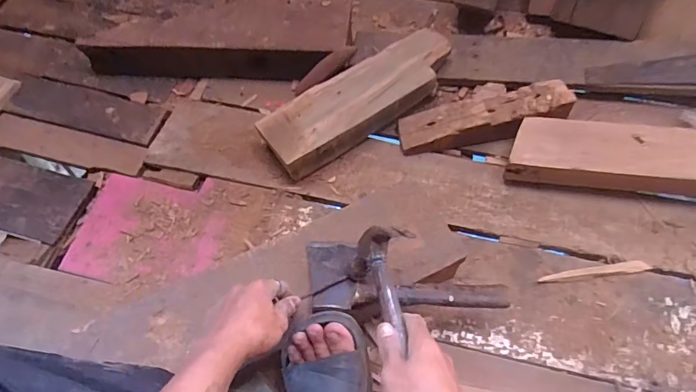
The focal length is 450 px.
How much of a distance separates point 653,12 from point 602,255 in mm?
463

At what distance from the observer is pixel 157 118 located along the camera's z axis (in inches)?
32.67

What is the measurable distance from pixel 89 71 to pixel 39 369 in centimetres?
72.9

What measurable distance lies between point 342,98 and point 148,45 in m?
0.399

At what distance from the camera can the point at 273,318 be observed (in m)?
0.478

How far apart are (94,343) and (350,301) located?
33.6 centimetres

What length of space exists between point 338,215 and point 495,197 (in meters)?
0.273

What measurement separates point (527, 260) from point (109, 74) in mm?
852

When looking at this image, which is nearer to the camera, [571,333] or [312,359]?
[312,359]

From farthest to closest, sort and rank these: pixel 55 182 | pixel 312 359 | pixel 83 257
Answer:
pixel 55 182
pixel 83 257
pixel 312 359

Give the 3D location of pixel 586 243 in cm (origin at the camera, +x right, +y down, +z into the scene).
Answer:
(37.2, 7.4, 69.9)

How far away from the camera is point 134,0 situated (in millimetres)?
1005

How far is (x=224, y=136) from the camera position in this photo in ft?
2.674

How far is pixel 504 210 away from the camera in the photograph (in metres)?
0.730

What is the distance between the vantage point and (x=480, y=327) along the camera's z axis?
64.9cm

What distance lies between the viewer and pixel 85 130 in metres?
0.837

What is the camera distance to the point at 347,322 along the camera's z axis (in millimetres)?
555

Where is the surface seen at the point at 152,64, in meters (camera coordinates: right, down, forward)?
(-0.381, -0.256, 0.875)

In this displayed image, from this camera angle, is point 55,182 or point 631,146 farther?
point 55,182

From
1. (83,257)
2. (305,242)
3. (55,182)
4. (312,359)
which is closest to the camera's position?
(312,359)

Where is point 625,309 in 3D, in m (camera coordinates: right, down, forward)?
(0.402, 0.164, 0.648)

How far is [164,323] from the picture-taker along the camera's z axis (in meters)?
0.593
